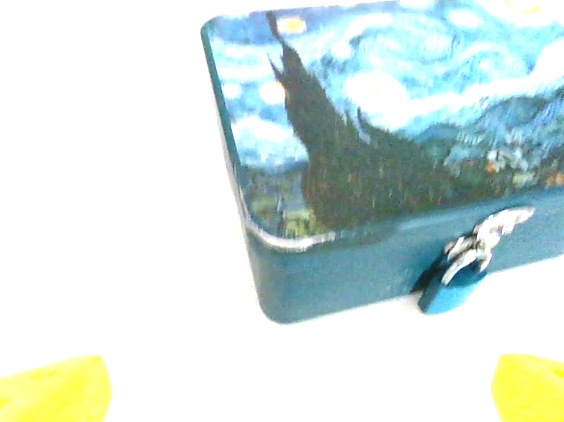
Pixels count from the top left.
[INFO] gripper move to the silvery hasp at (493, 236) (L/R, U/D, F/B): 72 millimetres to the right / 9 millimetres up / 57 millimetres forward.
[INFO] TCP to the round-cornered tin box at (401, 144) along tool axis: 67 millimetres.
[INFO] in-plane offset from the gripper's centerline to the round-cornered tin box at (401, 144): 36 millimetres to the right / 41 millimetres up.
